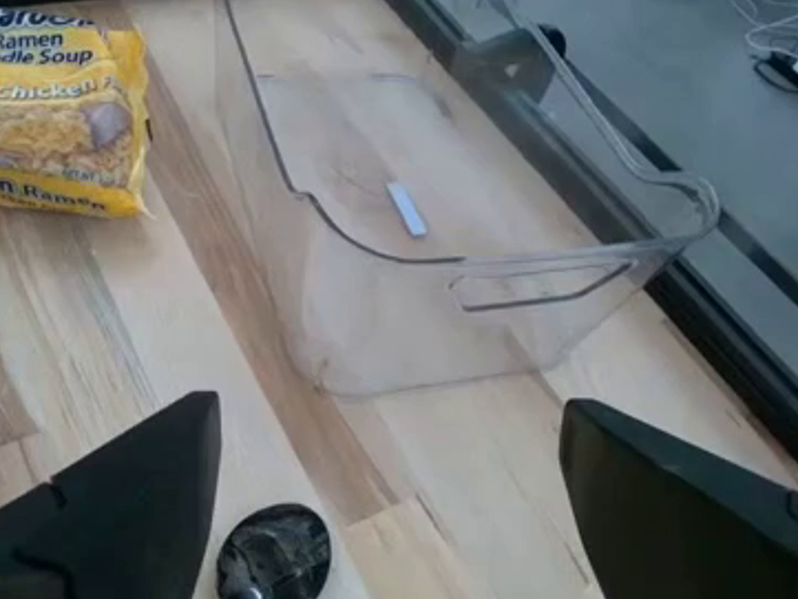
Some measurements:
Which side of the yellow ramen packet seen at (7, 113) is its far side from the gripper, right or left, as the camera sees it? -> left
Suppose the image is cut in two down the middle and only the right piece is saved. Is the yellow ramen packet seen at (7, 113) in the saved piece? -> no
